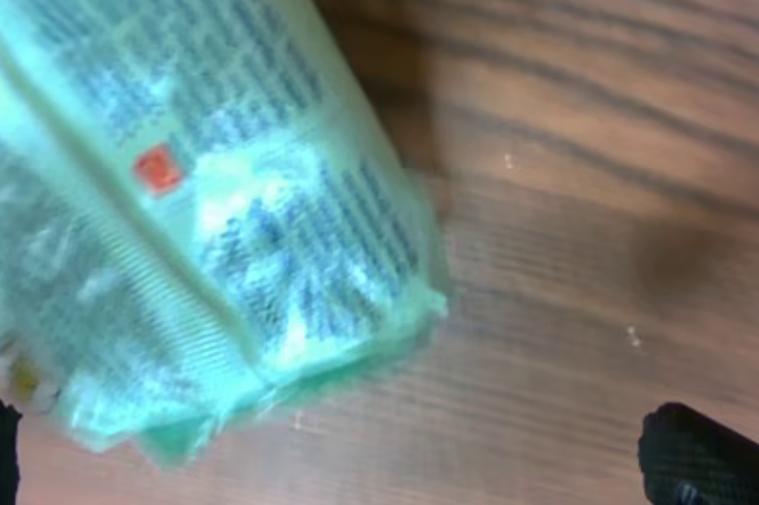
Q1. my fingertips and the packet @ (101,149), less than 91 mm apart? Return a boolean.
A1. true

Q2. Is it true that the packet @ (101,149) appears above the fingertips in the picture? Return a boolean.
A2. true

